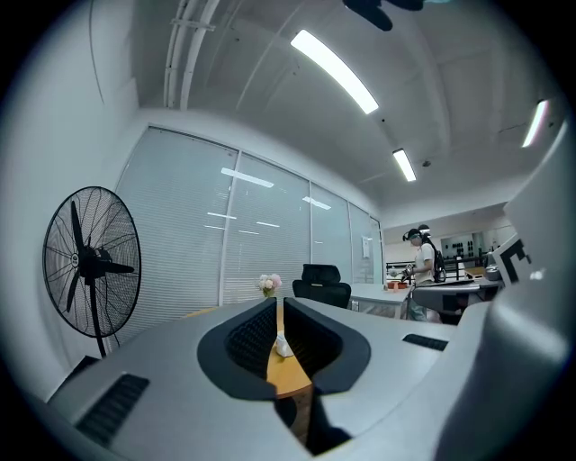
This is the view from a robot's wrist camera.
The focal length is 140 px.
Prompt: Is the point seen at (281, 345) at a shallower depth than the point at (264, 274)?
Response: Yep.

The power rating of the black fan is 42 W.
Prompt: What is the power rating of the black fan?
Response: The power rating of the black fan is 42 W.

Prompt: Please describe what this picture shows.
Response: The picture is a wide-angle view of a bright indoor workspace, with dark gripper jaws in the foreground, a large black fan on the left, glass partitions with blinds, an office chair, and a person wearing a headset in the background on the right.

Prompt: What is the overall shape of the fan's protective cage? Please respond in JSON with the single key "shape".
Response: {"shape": "round"}

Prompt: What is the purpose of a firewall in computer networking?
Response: A firewall monitors and filters network traffic according to security rules in order to block unauthorised access.

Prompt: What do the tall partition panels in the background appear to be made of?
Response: Glass, with pale frames

